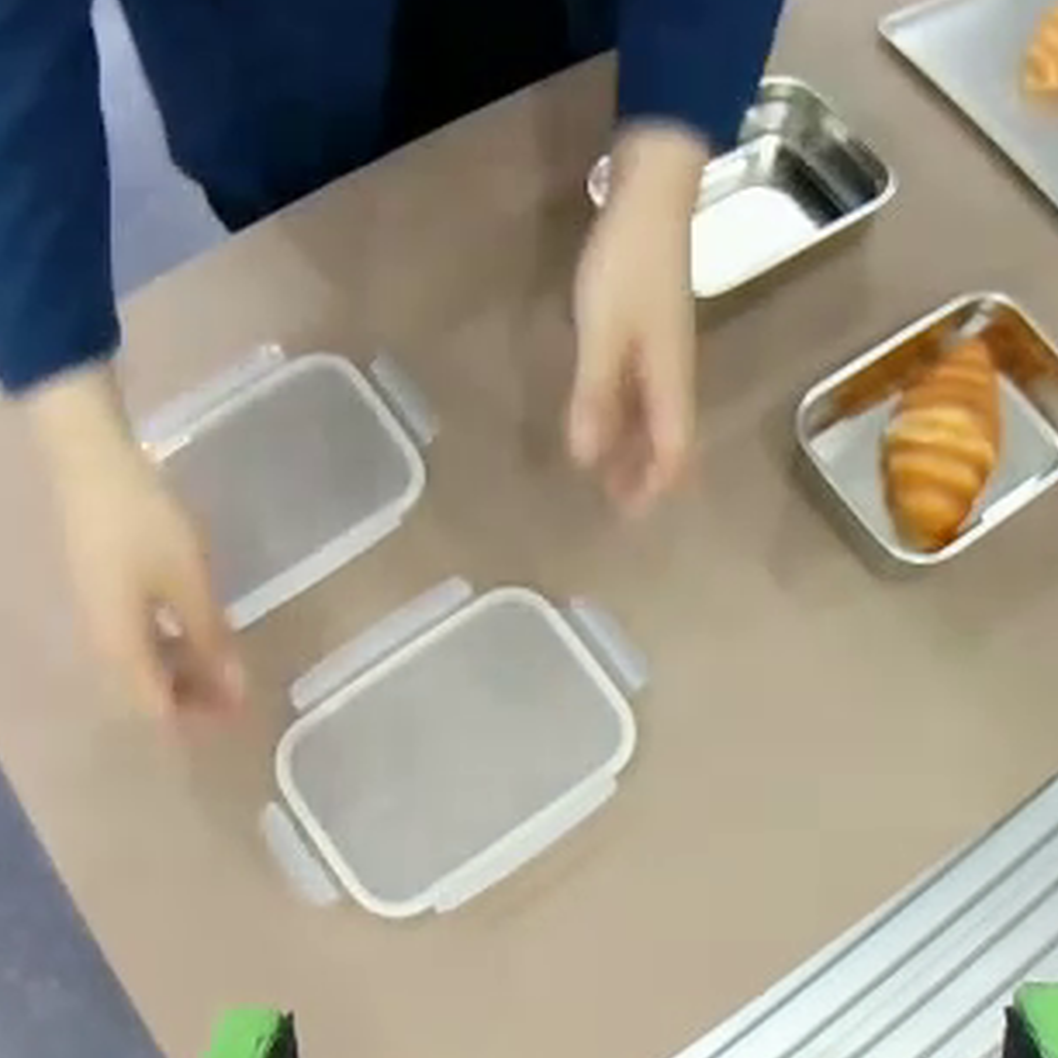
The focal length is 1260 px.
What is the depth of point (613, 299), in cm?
62.5
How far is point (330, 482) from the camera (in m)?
0.73
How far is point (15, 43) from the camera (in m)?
0.49
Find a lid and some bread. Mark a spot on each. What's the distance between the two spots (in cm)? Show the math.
Lid: at (295, 458), depth ≈ 73.7 cm
Bread: at (942, 440), depth ≈ 73.3 cm
Gap in the image plane ≈ 39.2 cm
Depth gap = 73.7 - 73.3 = 0.4 cm
Distance = sqrt(gap in the image plane^2 + depth gap^2) = sqrt(39.2^2 + 0.4^2) = 39.2 cm
